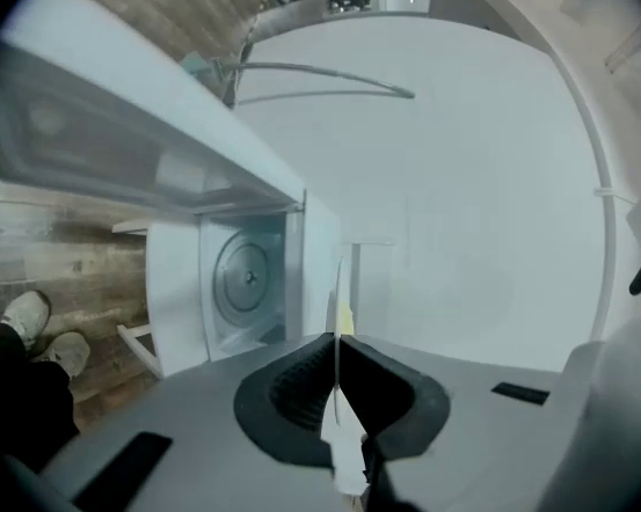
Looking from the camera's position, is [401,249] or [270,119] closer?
[401,249]

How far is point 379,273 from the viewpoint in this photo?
524mm

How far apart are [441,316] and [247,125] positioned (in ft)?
3.685

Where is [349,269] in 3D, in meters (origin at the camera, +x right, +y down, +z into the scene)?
(0.092, 0.043, 0.548)

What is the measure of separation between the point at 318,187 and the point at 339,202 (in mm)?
96

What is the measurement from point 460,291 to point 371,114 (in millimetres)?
725

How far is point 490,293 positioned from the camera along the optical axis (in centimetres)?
45.3

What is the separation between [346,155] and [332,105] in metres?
0.251

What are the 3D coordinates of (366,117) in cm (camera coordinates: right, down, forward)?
(16.8, -52.5, 54.0)

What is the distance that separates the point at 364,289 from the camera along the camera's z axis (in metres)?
0.535

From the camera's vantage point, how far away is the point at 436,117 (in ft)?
1.547

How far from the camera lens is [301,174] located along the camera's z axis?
0.608 meters

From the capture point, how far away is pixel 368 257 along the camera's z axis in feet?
1.746

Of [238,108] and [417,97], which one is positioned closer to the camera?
[417,97]

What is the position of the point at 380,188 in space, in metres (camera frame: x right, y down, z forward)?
(0.200, -0.228, 0.541)

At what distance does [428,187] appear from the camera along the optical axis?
1.644 feet

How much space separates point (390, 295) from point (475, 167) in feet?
1.847

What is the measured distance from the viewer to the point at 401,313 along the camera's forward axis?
537 mm

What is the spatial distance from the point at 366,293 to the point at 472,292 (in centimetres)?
37.6

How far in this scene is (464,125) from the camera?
1.455 feet
